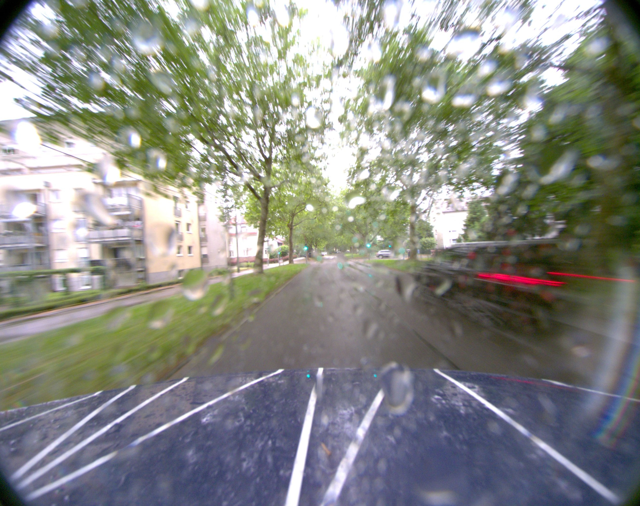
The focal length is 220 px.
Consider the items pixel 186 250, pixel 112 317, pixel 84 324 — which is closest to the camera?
pixel 84 324

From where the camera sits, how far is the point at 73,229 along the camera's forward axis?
20.5 meters

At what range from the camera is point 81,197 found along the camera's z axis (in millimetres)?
20867

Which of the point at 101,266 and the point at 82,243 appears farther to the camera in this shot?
the point at 82,243

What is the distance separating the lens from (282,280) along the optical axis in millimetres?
13220

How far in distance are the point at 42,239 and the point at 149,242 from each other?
915 cm

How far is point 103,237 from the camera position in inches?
749

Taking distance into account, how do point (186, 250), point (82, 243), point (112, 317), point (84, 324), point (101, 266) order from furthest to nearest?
point (186, 250) > point (82, 243) > point (101, 266) > point (112, 317) > point (84, 324)

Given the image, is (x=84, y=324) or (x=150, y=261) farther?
(x=150, y=261)

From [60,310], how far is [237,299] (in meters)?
7.92

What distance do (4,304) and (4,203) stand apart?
1130cm

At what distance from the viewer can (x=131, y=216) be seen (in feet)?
62.9

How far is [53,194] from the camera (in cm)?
2066

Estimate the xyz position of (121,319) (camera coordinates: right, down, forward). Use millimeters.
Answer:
(-5736, 1841, 6436)

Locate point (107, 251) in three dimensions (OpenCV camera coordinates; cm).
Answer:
(-1960, -35, 2061)

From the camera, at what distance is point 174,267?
78.1ft

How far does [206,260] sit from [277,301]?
25.0 metres

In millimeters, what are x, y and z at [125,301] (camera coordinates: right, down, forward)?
(-9503, 2238, 10917)

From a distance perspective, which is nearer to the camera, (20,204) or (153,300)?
(153,300)

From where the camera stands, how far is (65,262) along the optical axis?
67.7 ft

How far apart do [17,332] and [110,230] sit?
16.0 m

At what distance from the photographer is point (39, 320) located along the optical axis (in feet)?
26.3

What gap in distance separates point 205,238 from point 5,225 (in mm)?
16372
